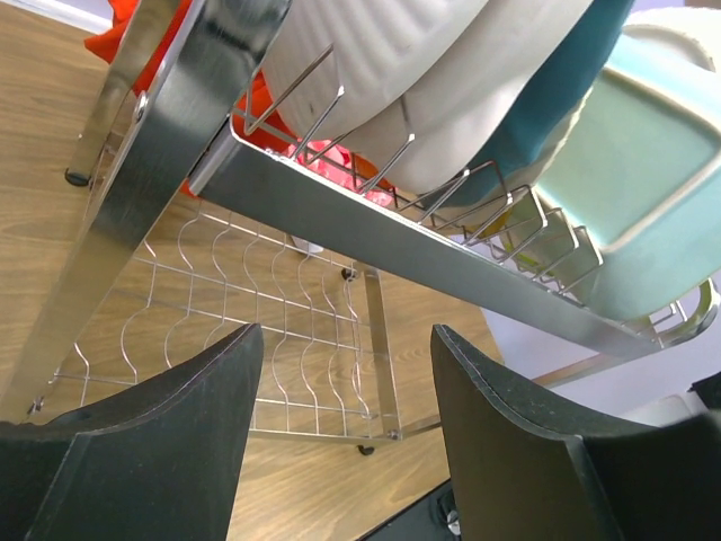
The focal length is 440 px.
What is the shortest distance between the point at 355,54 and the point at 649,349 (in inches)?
13.12

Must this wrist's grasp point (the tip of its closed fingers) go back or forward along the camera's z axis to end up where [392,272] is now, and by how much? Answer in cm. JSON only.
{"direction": "forward", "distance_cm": 4.2}

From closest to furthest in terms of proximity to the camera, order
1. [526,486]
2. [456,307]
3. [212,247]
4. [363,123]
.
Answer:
[526,486] < [363,123] < [212,247] < [456,307]

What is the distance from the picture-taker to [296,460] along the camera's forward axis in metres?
0.502

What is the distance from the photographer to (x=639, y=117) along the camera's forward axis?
23.9 centimetres

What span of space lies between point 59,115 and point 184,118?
49.2 cm

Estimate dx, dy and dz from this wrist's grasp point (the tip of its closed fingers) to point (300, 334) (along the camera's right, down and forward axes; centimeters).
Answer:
(-7.8, 5.8, 43.6)

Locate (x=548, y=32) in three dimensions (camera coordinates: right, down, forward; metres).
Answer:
(0.056, -0.073, 0.132)

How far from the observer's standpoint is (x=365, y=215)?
15.8 centimetres

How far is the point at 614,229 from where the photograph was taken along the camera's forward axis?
0.232 m

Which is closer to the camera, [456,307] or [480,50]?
[480,50]

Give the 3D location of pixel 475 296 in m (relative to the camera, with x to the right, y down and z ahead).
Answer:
(0.056, 0.011, 0.219)

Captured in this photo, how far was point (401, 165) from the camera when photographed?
6.64 inches

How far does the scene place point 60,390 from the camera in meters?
0.381

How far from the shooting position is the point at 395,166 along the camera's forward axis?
6.72 inches

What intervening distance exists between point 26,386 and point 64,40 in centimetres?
48.0

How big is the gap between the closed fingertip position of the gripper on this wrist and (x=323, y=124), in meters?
0.079

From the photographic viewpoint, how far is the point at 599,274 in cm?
23.8

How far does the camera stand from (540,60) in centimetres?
13.8

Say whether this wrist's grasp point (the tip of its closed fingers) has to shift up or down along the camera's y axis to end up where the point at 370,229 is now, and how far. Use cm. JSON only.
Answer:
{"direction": "up", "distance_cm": 3.6}

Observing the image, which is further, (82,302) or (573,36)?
(82,302)

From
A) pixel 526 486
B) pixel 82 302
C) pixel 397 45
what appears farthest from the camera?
pixel 82 302

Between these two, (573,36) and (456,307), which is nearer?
(573,36)

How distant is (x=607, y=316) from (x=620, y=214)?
5.9 centimetres

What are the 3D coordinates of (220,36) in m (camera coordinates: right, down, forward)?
(-0.035, -0.059, 0.107)

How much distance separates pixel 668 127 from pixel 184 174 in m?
0.237

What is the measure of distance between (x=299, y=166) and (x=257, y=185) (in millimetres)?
16
